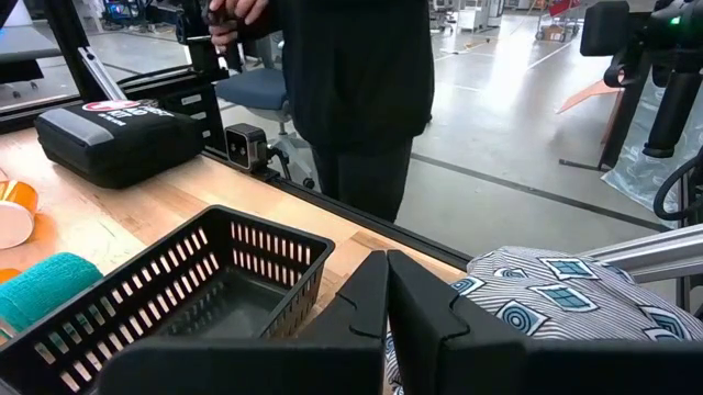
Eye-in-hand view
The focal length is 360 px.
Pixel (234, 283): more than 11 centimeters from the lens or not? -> Yes
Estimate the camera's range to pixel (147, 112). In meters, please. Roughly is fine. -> Roughly 0.44 meters
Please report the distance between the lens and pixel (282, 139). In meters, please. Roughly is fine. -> Roughly 2.31 meters
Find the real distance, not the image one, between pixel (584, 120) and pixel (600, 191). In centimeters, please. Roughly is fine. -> Roughly 102 centimeters
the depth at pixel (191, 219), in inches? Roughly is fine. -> Roughly 10 inches
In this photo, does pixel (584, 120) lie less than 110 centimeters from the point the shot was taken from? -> No
